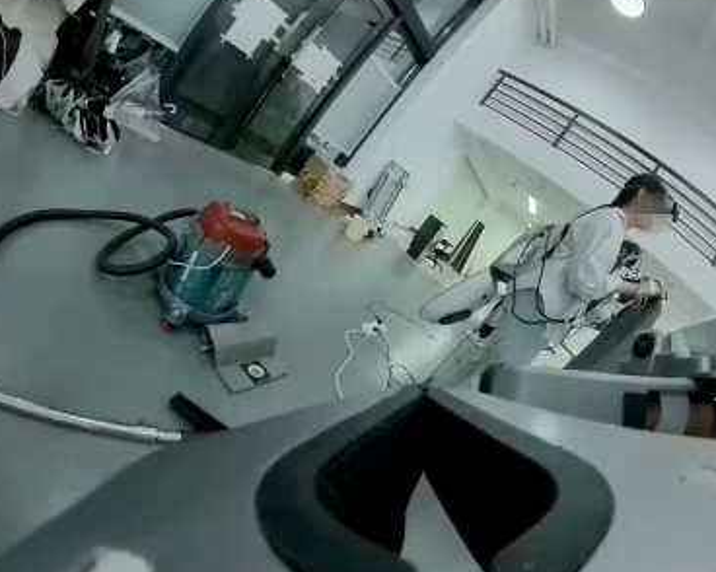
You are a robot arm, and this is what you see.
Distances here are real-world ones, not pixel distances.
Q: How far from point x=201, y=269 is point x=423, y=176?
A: Looks like 5.10 metres.
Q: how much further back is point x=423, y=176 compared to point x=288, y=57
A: Point x=423, y=176 is 2.69 metres farther back.
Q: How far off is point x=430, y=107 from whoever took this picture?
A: About 4.05 metres.
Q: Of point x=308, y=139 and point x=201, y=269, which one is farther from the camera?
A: That would be point x=308, y=139.
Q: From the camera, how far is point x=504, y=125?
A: Close to 4.06 metres.
